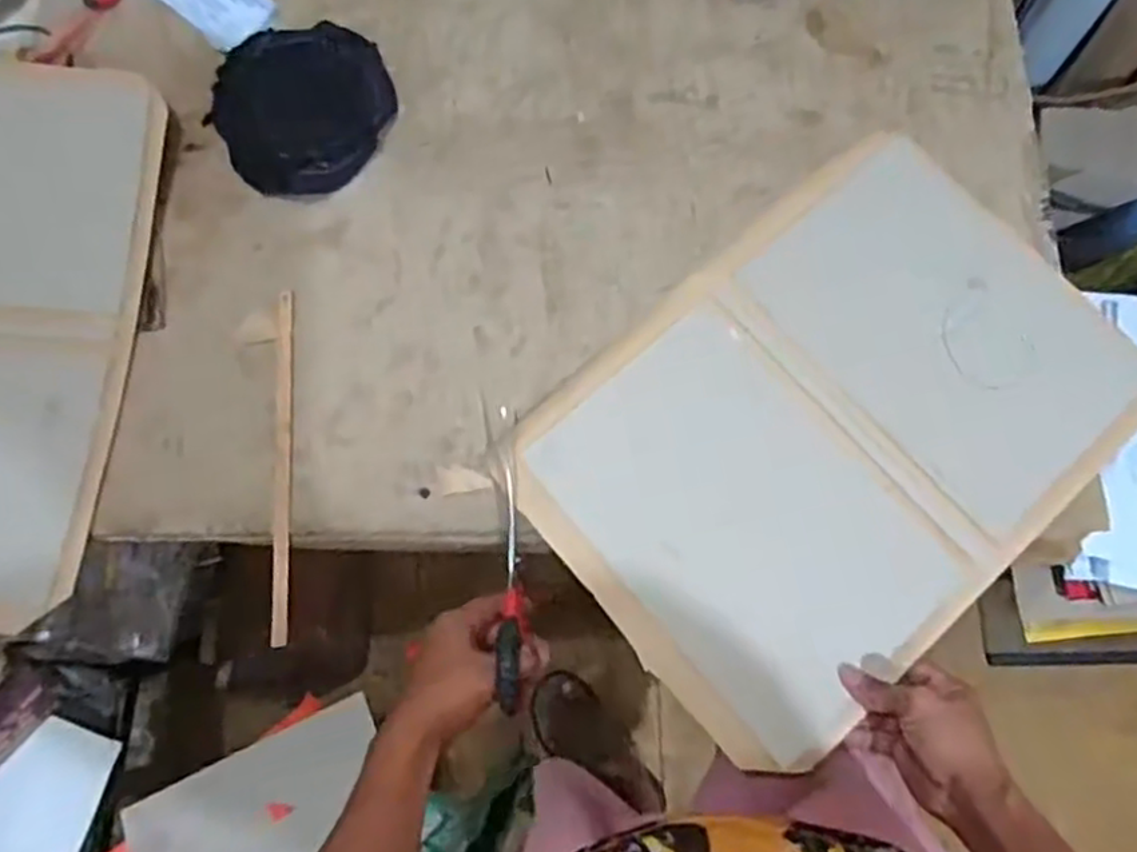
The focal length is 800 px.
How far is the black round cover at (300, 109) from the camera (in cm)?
75.4
